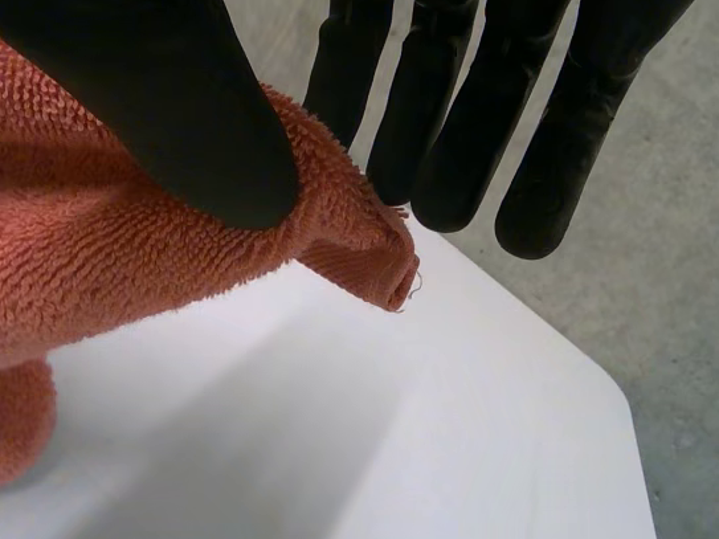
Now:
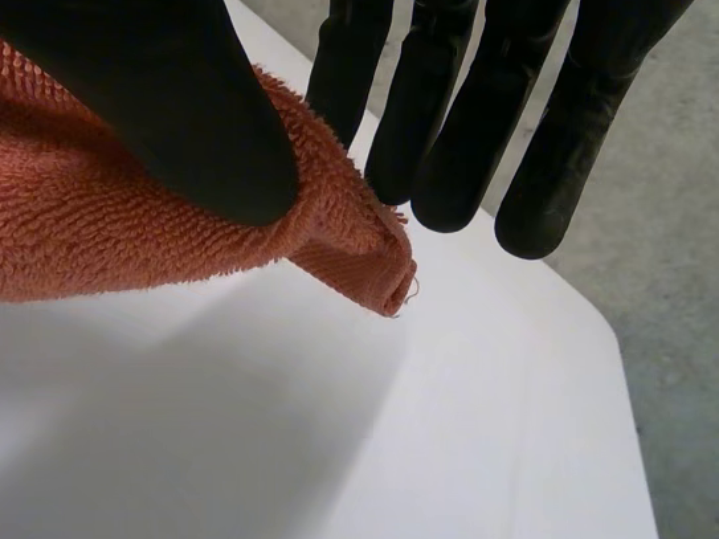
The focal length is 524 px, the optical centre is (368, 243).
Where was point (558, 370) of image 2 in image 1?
[569, 442]
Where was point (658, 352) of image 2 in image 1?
[671, 415]
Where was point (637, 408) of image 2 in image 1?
[653, 470]
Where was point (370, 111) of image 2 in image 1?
hidden
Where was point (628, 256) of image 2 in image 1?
[635, 322]
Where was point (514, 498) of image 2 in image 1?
out of view
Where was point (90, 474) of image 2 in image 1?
out of view
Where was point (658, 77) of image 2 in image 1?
[653, 157]
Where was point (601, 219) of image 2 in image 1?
[607, 287]
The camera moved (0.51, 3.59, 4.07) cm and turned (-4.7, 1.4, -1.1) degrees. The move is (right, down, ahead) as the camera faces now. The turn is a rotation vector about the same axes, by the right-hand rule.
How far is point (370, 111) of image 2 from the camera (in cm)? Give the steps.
In image 1: hidden, so can't triangulate
Depth ~ 66.0 cm
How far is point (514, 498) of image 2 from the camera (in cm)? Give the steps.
In image 1: out of view, so can't triangulate
Depth ~ 28.5 cm
